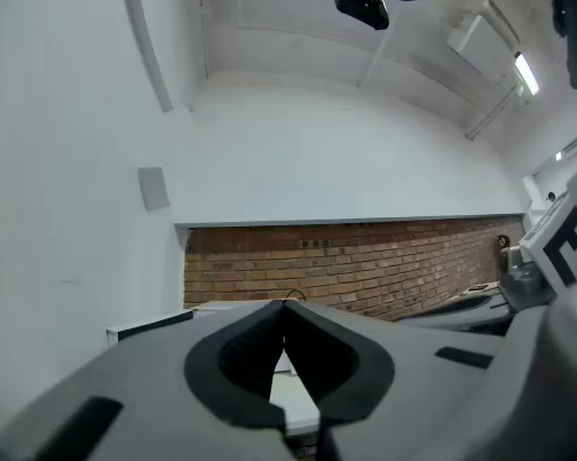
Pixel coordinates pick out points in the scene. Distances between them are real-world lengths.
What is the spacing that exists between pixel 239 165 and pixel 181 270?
71.0 cm

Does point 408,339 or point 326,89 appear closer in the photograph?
point 408,339

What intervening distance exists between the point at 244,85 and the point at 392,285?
207.4 centimetres

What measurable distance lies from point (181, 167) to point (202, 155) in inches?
6.04

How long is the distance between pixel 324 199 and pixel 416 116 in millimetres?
1987

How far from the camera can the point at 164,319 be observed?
14.48 inches

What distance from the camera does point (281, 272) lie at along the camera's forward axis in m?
0.988

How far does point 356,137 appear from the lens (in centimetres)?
124.2

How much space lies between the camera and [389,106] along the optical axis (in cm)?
156.0

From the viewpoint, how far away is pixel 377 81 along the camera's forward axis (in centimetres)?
151.7

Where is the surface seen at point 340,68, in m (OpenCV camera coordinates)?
(0.593, -1.760, 1.386)

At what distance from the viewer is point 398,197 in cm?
112.6

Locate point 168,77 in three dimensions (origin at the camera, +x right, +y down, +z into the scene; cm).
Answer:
(-72.7, -92.4, 67.8)

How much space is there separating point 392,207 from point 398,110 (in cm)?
148.6

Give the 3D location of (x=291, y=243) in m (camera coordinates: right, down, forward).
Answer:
(0.018, 0.078, 1.053)

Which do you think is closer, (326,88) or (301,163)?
(301,163)

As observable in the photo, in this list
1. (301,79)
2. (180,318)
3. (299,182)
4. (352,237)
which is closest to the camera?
(180,318)

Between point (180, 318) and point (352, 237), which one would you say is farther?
point (352, 237)

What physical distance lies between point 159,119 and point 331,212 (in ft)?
3.975

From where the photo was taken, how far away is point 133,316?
1.919ft

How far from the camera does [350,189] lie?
1067mm

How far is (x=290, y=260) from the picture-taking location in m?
1.020

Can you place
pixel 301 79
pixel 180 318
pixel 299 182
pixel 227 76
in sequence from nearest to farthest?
pixel 180 318
pixel 299 182
pixel 227 76
pixel 301 79
